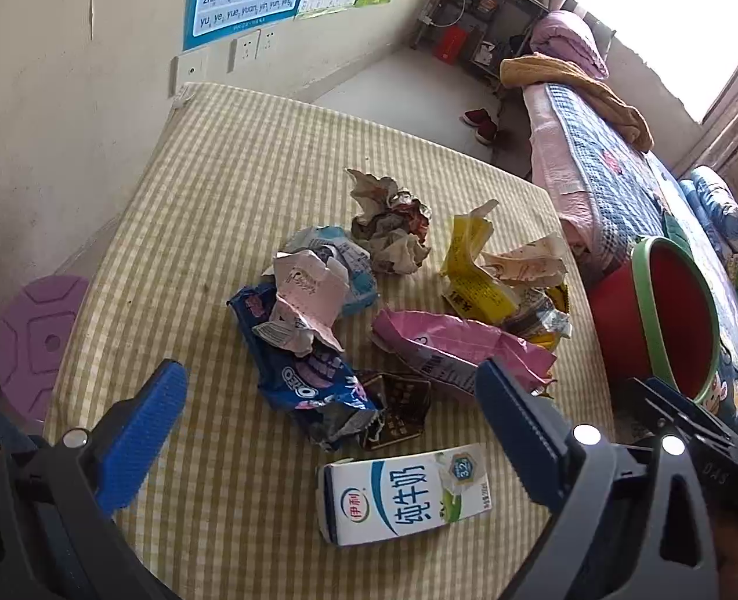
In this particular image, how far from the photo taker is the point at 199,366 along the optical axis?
21.6 centimetres

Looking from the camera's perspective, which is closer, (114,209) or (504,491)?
(504,491)

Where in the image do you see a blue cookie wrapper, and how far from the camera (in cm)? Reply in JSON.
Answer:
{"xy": [312, 379], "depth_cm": 22.1}

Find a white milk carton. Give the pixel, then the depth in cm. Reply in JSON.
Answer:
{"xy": [401, 495], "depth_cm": 18.9}

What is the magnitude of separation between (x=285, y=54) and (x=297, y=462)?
38.83 inches

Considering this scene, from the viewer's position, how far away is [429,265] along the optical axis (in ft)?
1.108

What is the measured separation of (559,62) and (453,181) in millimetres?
1271

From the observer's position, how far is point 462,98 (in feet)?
5.604

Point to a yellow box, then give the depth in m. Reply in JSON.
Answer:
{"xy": [473, 268], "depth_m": 0.286}

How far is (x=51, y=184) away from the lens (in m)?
0.369

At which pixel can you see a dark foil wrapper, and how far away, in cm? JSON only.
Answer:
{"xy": [396, 409], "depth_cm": 23.7}

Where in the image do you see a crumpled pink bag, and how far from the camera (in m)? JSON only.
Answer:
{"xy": [451, 346], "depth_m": 0.251}

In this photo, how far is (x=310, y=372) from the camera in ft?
0.735

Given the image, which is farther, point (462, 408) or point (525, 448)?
point (462, 408)

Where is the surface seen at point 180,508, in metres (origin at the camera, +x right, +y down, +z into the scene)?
(-0.109, 0.132, 0.169)

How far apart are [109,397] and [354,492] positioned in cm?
16.3

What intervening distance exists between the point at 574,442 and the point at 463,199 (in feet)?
1.262

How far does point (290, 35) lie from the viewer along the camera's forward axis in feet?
2.438

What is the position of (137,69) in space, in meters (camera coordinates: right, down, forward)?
(-0.370, -0.367, 0.398)

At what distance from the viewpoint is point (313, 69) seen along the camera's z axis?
3.334 ft

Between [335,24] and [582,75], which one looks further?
[582,75]

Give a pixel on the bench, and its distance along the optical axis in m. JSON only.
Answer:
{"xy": [231, 169], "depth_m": 0.302}

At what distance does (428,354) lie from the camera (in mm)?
233
